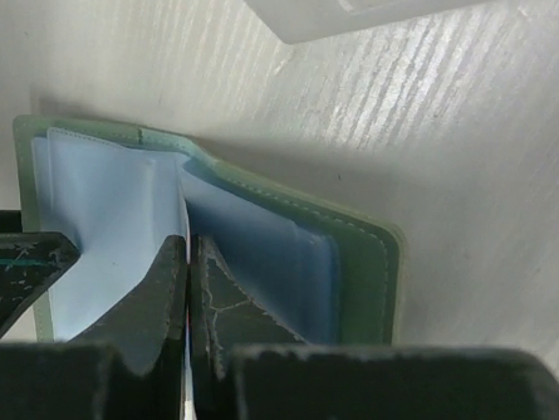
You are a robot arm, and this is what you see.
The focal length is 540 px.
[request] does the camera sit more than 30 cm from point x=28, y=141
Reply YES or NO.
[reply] NO.
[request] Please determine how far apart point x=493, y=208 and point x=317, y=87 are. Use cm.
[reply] 4.9 cm.
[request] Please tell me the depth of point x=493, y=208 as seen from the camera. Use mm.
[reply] 126 mm.
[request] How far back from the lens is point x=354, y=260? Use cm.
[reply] 13.2 cm.
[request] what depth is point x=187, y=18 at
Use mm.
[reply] 150 mm.
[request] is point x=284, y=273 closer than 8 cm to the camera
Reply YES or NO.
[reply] NO.
